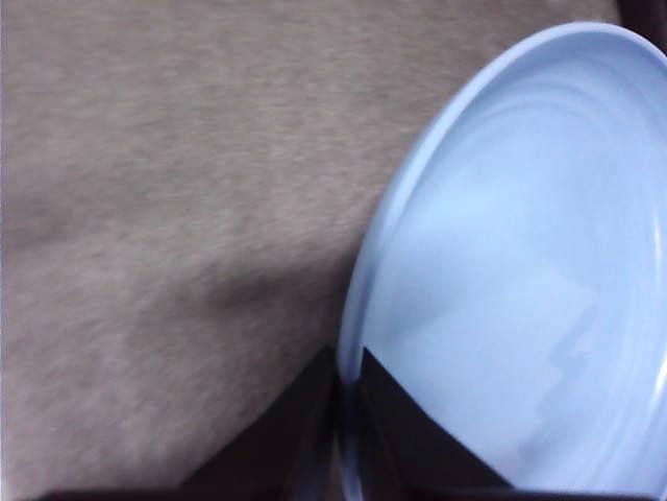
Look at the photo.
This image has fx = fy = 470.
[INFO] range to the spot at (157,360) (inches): 5
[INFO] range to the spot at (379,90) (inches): 7
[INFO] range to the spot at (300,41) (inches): 6
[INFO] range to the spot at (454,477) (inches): 3
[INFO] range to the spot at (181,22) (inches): 6
